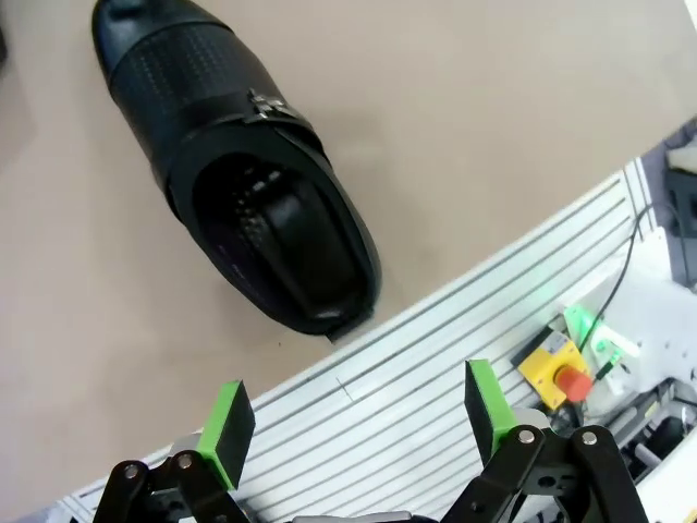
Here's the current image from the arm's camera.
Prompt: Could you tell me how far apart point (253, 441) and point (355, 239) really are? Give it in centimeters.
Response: 37.2 cm

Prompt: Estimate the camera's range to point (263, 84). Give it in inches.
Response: 7.5 in

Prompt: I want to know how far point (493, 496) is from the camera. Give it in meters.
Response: 0.075 m

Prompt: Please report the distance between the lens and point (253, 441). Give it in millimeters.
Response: 455 mm

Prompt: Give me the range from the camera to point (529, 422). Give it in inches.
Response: 4.1 in

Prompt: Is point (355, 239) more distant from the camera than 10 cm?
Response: yes

